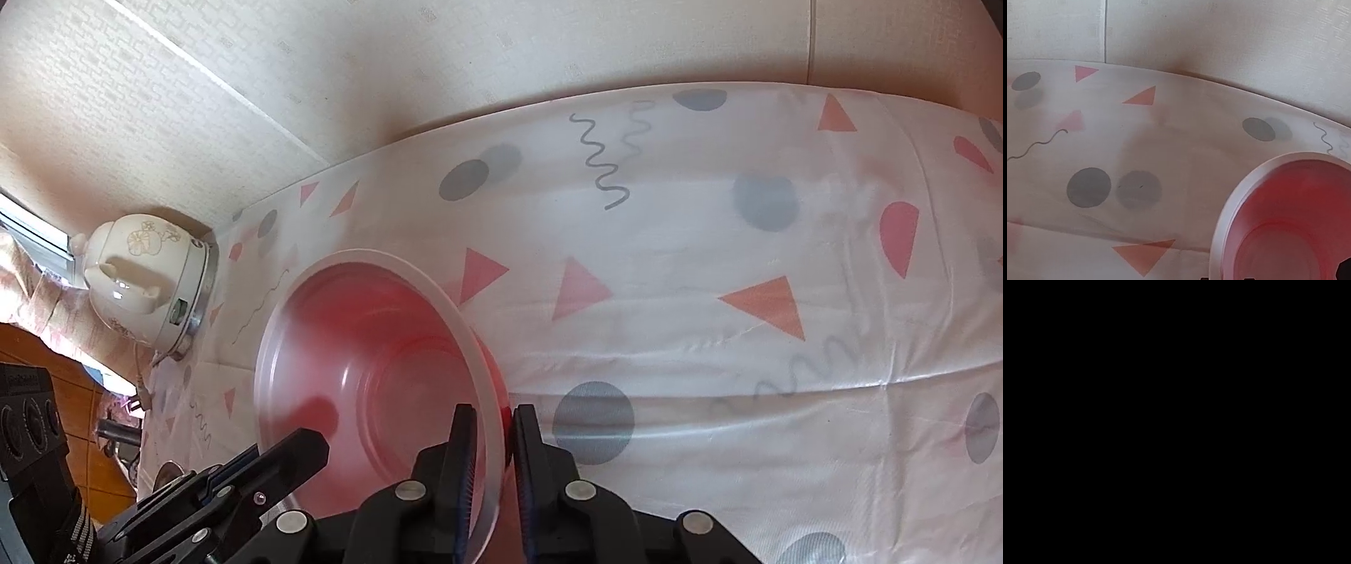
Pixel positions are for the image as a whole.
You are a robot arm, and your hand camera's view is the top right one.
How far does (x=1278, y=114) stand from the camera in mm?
257

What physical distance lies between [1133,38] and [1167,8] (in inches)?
1.83

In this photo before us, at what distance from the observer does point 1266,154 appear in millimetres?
218

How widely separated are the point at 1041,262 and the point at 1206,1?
238 millimetres

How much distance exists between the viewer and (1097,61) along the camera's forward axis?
28.3 centimetres

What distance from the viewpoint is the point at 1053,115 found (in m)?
0.219

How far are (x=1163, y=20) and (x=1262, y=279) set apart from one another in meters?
0.233

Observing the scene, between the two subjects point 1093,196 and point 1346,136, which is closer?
point 1093,196

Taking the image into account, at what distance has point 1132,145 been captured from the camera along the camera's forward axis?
20.5 cm

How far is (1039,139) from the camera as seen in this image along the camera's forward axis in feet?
0.655

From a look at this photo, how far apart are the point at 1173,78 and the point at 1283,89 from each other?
12.1cm

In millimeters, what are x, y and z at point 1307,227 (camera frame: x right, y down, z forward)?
(83, 54, 158)

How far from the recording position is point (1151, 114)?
229 mm

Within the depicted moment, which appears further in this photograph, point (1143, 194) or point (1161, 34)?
point (1161, 34)

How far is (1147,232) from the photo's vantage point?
16.1 cm

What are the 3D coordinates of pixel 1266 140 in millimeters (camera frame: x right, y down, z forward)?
(74, -1, 228)

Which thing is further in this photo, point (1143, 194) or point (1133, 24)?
point (1133, 24)
